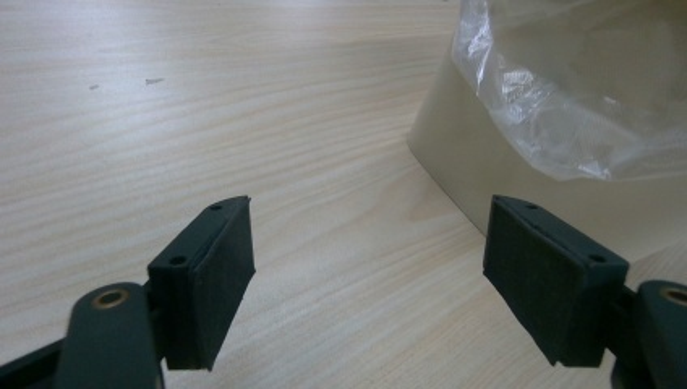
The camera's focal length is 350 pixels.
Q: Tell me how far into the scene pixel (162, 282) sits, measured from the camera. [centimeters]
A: 6.6 centimetres.
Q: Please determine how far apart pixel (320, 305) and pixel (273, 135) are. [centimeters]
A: 10.9 centimetres.
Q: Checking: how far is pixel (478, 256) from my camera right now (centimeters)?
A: 19.6 centimetres.
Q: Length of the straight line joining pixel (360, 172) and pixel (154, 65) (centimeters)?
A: 15.1 centimetres.
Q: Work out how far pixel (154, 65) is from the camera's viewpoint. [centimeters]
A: 22.7 centimetres.
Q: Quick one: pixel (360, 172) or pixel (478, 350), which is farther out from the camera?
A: Pixel (360, 172).
